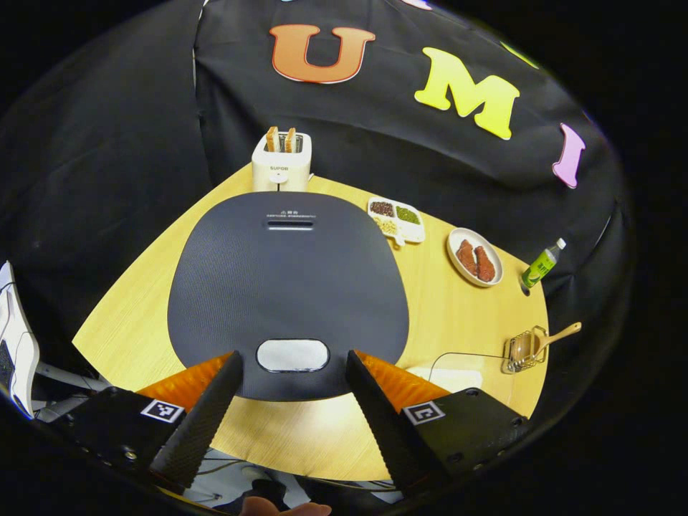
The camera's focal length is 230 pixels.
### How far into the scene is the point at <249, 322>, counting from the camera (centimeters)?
14.3 cm.

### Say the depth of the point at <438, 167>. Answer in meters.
0.618 m.

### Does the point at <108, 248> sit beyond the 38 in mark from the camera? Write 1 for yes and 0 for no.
0

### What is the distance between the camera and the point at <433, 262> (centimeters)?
48.5 cm.

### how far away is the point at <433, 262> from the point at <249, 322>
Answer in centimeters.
43.5 cm.

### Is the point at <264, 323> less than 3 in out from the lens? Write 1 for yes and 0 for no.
0

